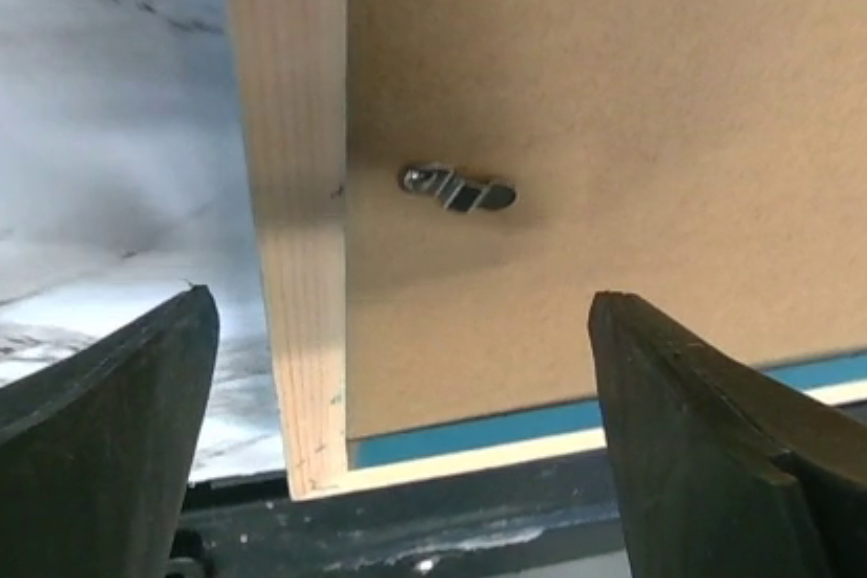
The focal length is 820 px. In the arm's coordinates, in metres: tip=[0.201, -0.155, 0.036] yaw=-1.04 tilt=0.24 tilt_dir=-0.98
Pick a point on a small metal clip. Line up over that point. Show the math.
Small metal clip: at (461, 193)
Where the gripper would land: (386, 224)
Error right in the picture ≈ 0.014 m
Error up in the picture ≈ 0.007 m
Picture right, in the arm's axes = (cos(yaw), sin(yaw)) = (cos(-1.04), sin(-1.04)) = (0.506, -0.862)
Picture up, in the arm's axes = (-sin(yaw), cos(yaw)) = (0.862, 0.506)
Move = error right · picture right + error up · picture up = 0.014 · (0.506, -0.862) + 0.007 · (0.862, 0.506) = (0.013, -0.009) m
Goal = tip + move = (0.201, -0.155) + (0.013, -0.009) = (0.214, -0.164) m
Length of the move = √(0.013² + (-0.009)²) = 0.016 m
Lined up to begin with (within 0.02 m)? 0.016 < 0.02, so yes
